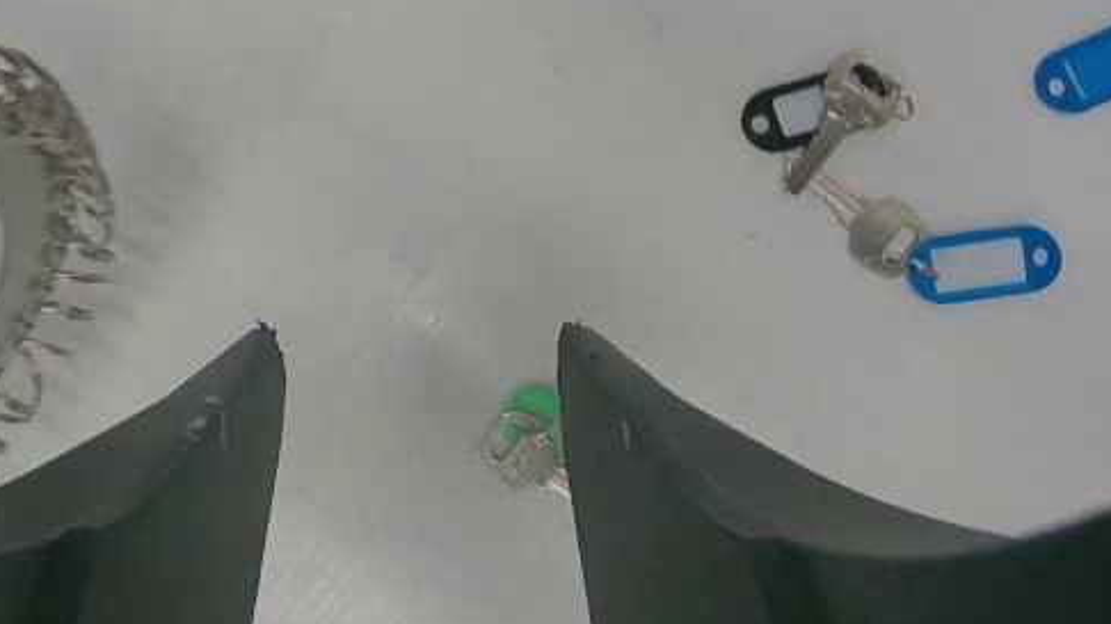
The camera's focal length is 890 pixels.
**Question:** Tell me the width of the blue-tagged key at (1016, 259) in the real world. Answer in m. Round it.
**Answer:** To fit around the blue-tagged key at (1016, 259), the fingers should spread 0.02 metres.

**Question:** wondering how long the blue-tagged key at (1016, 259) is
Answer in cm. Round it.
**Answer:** Based on the photo, the length of the blue-tagged key at (1016, 259) is estimated at 5 centimetres.

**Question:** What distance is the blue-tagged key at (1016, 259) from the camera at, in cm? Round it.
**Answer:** Relative to the camera, the blue-tagged key at (1016, 259) sits at a depth of 29 centimetres.

